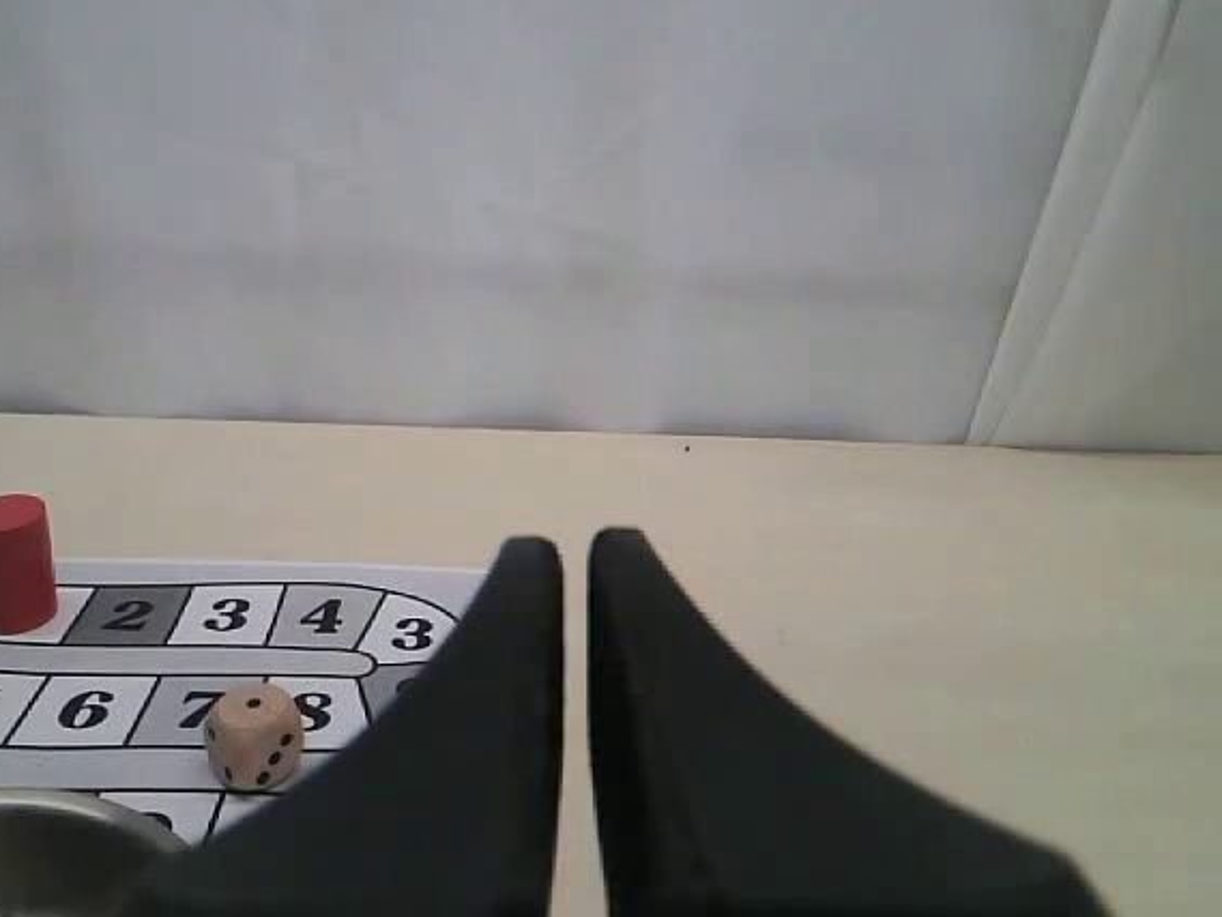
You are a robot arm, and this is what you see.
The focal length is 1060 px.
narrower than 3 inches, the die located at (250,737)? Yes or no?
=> yes
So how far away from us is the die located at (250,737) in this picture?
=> 15.7 inches
